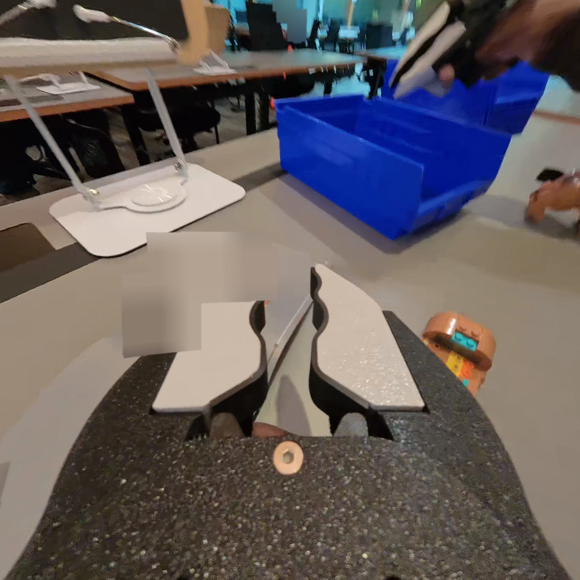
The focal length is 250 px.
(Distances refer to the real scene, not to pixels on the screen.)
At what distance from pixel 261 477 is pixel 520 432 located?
0.235 meters

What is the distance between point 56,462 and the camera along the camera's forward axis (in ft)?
0.477

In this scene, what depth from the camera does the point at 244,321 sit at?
0.090 m

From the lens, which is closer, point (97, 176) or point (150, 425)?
point (150, 425)

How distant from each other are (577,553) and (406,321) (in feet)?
0.542

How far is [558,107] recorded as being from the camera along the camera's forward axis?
4.269 ft

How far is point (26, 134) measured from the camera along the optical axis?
1.272 m

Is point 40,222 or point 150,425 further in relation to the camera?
point 40,222

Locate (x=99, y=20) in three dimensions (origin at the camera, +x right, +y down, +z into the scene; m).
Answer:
(-0.202, -0.286, 0.264)

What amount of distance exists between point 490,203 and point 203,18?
0.516 meters

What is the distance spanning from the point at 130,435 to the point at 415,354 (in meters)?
0.078

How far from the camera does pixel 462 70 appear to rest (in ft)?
1.021

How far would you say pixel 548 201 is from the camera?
1.205 feet

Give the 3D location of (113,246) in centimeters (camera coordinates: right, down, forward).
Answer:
(-20.3, -5.0, 28.9)

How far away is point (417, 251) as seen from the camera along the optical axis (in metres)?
0.324

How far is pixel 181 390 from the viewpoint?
6.7 centimetres

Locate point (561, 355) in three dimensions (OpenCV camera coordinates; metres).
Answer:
(0.251, 0.060, 0.231)

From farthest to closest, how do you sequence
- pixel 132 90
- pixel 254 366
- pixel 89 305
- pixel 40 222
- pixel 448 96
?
pixel 132 90 > pixel 448 96 > pixel 40 222 > pixel 89 305 > pixel 254 366

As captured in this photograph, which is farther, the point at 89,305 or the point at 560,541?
the point at 89,305

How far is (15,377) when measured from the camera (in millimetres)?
191

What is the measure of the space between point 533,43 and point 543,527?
1.497 feet

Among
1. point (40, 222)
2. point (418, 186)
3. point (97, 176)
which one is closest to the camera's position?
point (418, 186)
